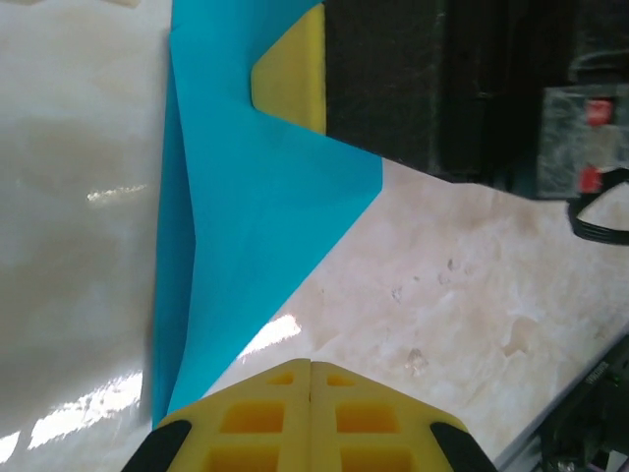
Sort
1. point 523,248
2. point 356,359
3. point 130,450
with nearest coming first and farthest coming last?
point 130,450
point 356,359
point 523,248

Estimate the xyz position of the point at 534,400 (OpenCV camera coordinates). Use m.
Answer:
(0.171, 0.122, 0.289)

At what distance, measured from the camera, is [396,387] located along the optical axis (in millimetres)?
194

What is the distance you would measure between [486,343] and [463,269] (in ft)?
0.19

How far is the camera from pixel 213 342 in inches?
5.34

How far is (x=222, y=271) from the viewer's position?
136mm

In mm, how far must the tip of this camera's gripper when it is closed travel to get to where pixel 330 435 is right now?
33

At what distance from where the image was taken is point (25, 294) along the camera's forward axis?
104 mm

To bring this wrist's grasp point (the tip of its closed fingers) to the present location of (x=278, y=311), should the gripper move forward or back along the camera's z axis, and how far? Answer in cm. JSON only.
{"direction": "forward", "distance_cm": 5.7}

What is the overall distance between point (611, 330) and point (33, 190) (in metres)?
0.47

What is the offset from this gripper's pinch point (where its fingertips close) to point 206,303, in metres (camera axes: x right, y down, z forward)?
(-0.036, -0.012, 0.040)

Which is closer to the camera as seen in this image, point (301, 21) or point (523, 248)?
point (301, 21)

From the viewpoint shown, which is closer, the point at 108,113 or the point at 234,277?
the point at 108,113

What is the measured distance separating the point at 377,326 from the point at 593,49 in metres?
0.14

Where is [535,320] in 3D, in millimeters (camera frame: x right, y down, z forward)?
(165, 59, 279)

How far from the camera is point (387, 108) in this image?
102 millimetres

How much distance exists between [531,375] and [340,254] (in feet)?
0.69

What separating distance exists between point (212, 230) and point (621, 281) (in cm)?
42.9

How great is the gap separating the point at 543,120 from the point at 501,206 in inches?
7.06

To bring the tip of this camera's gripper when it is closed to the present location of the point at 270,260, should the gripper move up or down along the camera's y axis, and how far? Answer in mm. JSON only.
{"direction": "up", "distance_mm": 26}

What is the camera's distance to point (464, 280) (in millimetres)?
223

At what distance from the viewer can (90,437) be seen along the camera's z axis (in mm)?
115

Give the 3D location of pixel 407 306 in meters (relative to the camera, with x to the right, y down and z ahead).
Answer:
(0.050, 0.034, 0.195)

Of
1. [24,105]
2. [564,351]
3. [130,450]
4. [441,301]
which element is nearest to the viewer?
[24,105]

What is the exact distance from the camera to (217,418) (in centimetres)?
6.5

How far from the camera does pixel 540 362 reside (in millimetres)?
289

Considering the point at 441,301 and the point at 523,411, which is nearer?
the point at 441,301
